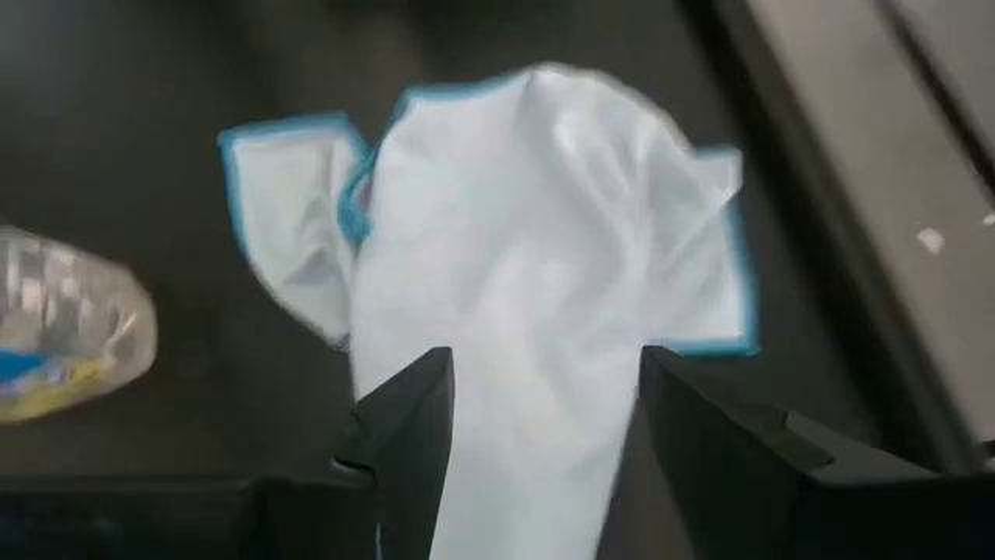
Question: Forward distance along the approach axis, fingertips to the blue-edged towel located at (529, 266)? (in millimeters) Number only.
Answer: 109

